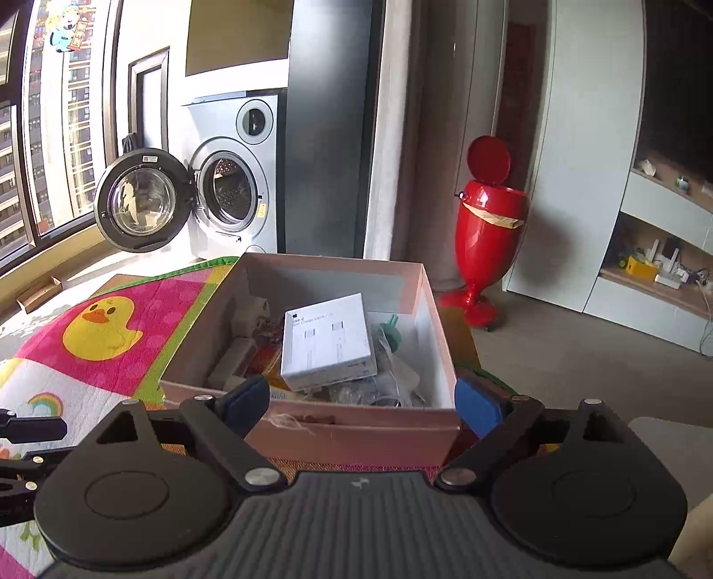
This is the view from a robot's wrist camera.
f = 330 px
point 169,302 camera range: 365 mm
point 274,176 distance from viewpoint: 1202 mm
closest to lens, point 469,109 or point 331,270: Point 331,270
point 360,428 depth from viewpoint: 192 mm
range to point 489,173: 1130 mm
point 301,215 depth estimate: 1261 mm
